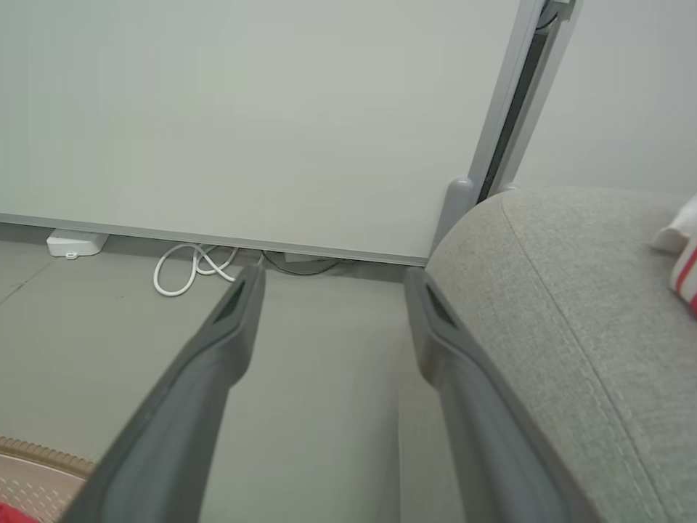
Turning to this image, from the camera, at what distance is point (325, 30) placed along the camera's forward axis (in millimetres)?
461

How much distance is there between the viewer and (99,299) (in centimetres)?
59.9

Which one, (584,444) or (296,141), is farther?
(296,141)

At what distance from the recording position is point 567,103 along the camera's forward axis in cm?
50.7

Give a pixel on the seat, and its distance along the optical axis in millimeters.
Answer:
(601, 342), 162 millimeters

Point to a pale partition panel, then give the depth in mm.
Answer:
(203,109), 523 mm

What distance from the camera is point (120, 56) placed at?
0.48 metres

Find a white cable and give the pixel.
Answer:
[194,269]

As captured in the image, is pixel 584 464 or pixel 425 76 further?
pixel 425 76

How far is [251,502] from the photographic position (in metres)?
0.39

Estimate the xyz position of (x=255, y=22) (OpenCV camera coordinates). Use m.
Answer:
(-0.123, -0.314, 0.455)

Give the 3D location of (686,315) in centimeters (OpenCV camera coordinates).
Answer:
(15.3, 2.5, 15.9)

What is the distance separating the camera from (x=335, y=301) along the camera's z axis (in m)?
0.67

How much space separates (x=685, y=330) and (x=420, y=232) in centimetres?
49.7

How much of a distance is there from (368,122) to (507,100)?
20.1 centimetres

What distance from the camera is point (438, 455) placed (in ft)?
0.75

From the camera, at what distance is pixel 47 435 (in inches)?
16.15

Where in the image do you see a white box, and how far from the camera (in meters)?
[75,242], 0.672 meters

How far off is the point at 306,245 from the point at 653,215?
20.05 inches

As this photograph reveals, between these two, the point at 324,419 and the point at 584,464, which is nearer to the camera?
the point at 584,464

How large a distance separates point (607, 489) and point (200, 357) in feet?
0.47
